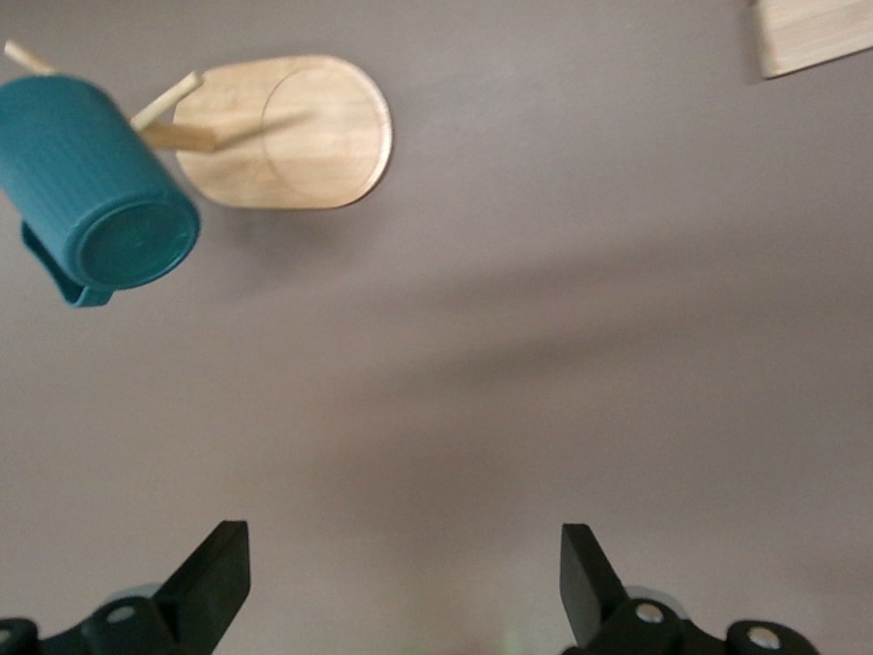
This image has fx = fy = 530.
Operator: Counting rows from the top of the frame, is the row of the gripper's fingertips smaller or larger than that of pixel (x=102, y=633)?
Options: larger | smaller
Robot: smaller
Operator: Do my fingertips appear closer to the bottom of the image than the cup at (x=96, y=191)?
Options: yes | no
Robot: yes
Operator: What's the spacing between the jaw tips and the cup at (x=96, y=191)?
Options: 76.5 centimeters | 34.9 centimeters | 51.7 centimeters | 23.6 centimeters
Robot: 23.6 centimeters
